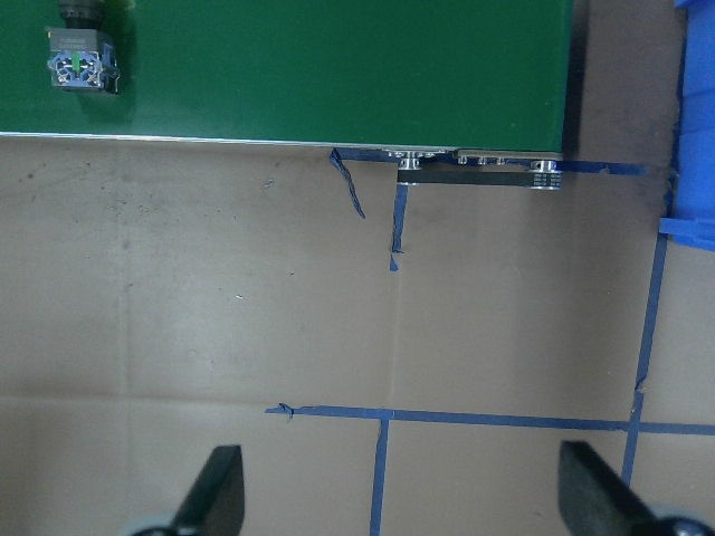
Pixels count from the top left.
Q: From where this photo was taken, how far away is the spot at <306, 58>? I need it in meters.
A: 0.380
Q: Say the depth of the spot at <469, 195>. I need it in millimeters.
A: 461
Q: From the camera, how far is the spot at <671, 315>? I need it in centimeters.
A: 47.7
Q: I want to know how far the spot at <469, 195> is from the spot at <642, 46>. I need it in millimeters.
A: 193
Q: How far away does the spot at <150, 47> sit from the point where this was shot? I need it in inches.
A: 14.9
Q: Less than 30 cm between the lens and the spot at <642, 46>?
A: no
